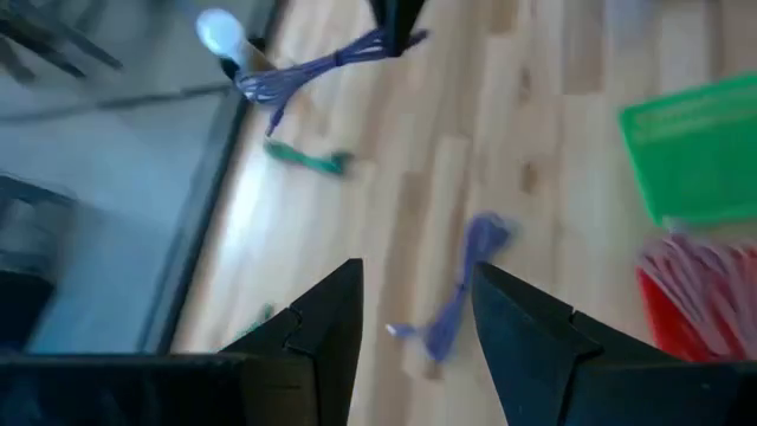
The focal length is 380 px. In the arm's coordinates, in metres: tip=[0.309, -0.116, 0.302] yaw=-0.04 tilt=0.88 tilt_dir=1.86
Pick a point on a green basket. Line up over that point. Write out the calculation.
Green basket: pixel (690, 130)
Spot straight below the gripper: (512, 371)
Offset right in the picture ≈ 0.194 m
Offset up in the picture ≈ 0.200 m
Picture right, in the arm's axes = (cos(yaw), sin(yaw)) = (cos(-0.04), sin(-0.04)) = (0.999, -0.040)
Picture up, in the arm's axes = (-sin(yaw), cos(yaw)) = (0.040, 0.999)
Move = offset right * picture right + offset up * picture up = 0.194 * (0.999, -0.040) + 0.200 * (0.040, 0.999) = (0.202, 0.192) m
New position = tip + move = (0.309, -0.116) + (0.202, 0.192) = (0.511, 0.076) m
Distance to move = sqrt(0.202^2 + 0.192^2) = 0.279 m
Lined up already (within 0.02 m)? 0.279 >= 0.02, so no
